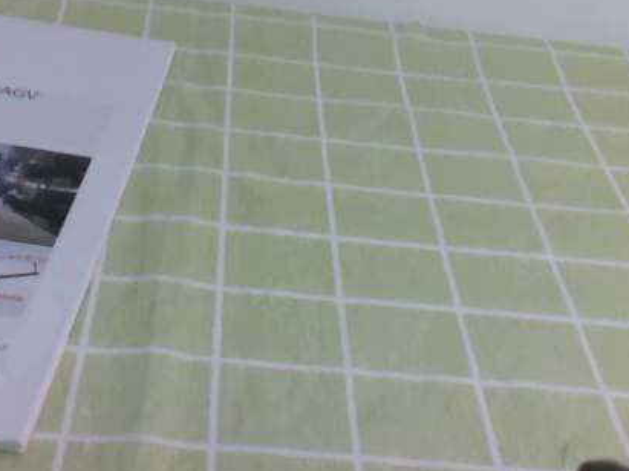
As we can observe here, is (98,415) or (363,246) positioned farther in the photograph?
(363,246)

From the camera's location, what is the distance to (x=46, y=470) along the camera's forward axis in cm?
28.0

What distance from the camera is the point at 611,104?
541 millimetres

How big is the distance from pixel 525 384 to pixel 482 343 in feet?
0.078

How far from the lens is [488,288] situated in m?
0.390

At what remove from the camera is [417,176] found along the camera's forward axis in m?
0.450

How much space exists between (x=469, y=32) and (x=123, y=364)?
356mm

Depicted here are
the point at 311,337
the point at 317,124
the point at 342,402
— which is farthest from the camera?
the point at 317,124

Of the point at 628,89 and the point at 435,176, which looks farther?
the point at 628,89

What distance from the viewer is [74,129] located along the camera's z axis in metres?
0.433

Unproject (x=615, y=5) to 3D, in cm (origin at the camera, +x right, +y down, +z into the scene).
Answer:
(18.3, -14.0, 58.8)

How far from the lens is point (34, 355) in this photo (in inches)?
12.45

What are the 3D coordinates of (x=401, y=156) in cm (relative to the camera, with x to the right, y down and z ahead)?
(4.3, -3.9, 46.1)

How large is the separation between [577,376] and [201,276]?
5.87 inches

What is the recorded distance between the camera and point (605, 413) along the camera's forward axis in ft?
1.121

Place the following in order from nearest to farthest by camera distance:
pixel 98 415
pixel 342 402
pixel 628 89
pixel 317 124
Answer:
1. pixel 98 415
2. pixel 342 402
3. pixel 317 124
4. pixel 628 89

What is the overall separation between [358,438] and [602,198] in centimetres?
21.1

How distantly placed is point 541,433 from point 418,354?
0.171 feet

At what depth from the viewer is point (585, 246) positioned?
16.70 inches

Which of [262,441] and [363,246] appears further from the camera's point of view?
[363,246]

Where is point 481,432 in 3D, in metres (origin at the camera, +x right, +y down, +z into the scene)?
(0.058, 0.069, 0.324)

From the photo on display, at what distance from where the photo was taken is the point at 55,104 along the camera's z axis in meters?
0.447

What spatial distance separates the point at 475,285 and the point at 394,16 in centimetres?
25.0
